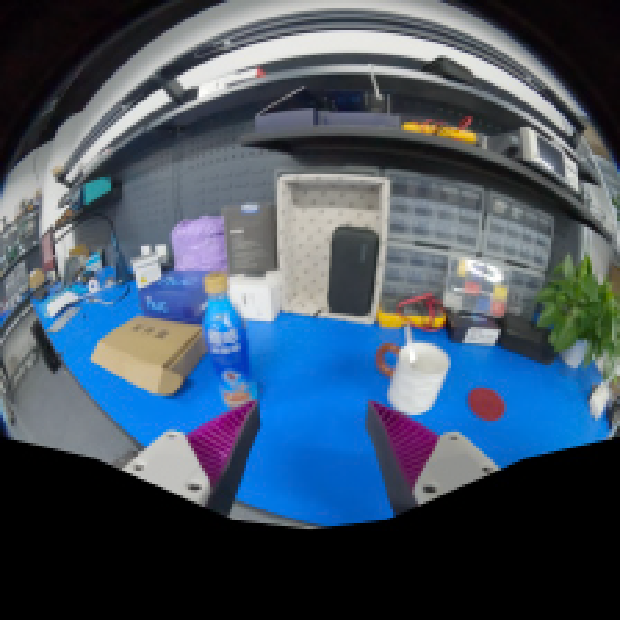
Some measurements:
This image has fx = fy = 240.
Where would you grab the cardboard box @ column 148, row 352, its left or right side, to pull it out toward the nearest side edge of the image? -> left
If you cut the picture in two and binned the half with the cardboard box @ column 148, row 352, which half, right or left, did you bin? -> left
Which half of a non-mirrored copy of this photo contains the white cup @ column 419, row 375, left or right? -> right
